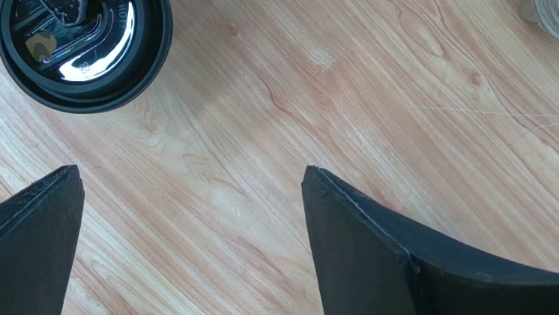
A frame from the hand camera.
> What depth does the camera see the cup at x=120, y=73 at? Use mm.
220 millimetres.
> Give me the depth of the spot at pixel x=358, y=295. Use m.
0.105 metres.
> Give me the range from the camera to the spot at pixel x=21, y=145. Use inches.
12.3 inches.
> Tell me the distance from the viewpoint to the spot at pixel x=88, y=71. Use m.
0.217 metres.
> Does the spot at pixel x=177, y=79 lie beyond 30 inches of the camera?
No.
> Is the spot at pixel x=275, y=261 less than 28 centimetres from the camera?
No.
